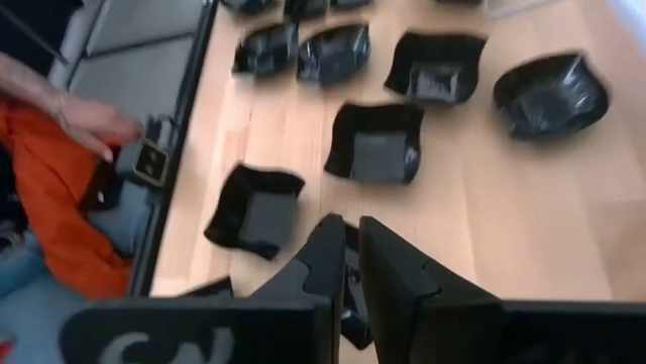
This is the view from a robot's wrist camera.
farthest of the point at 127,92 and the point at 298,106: point at 127,92
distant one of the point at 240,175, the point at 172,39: point at 172,39
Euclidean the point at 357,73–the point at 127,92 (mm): 1855
